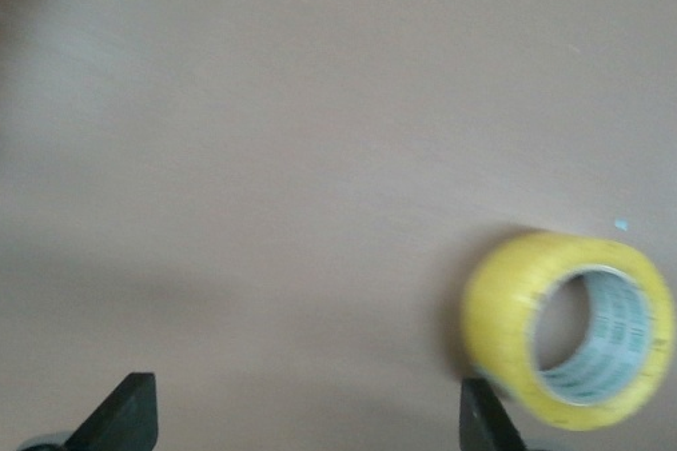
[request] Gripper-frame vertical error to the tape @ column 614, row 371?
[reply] 48 millimetres down.
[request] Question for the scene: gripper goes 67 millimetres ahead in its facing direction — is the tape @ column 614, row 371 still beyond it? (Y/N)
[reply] Y.
